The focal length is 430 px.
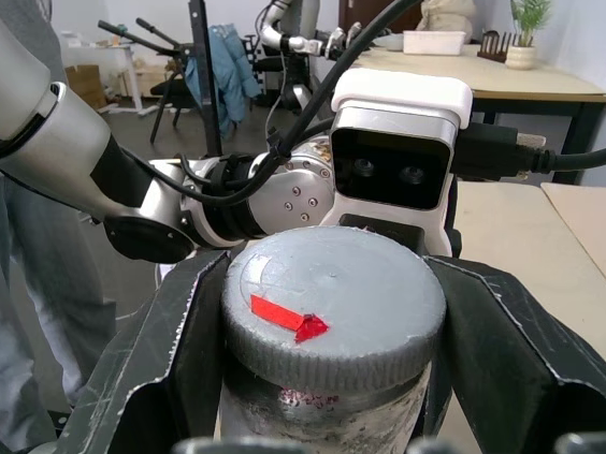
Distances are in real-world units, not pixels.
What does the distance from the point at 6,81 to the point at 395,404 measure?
0.264m

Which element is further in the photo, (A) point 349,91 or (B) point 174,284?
(A) point 349,91

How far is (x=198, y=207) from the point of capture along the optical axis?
12.17 inches

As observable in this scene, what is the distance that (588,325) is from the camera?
0.394 meters

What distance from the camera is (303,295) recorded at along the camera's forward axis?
8.4 cm

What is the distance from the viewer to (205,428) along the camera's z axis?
71 mm

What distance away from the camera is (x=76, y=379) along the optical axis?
42.09 inches

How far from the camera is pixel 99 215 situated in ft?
0.995

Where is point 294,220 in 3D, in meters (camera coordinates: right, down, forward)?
(-0.006, -0.004, 0.286)

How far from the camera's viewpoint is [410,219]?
17.0 cm

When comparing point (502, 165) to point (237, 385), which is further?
point (502, 165)

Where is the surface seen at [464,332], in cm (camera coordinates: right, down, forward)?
(3.1, 2.0, 8.1)

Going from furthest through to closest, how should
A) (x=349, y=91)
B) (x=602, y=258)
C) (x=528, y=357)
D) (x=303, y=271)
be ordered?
(x=602, y=258) → (x=349, y=91) → (x=303, y=271) → (x=528, y=357)

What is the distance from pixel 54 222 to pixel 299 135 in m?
0.850

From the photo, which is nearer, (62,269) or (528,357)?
(528,357)

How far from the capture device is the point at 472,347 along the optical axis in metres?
0.078

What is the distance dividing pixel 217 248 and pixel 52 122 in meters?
0.149

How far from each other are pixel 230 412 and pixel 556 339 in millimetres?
62

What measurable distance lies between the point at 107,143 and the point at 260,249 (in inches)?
8.99

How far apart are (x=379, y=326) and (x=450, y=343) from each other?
1.8cm

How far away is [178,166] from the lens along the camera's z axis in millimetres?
325

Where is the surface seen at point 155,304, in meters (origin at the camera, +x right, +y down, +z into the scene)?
(-0.025, 0.013, 0.072)

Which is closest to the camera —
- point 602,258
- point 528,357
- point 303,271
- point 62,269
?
point 528,357
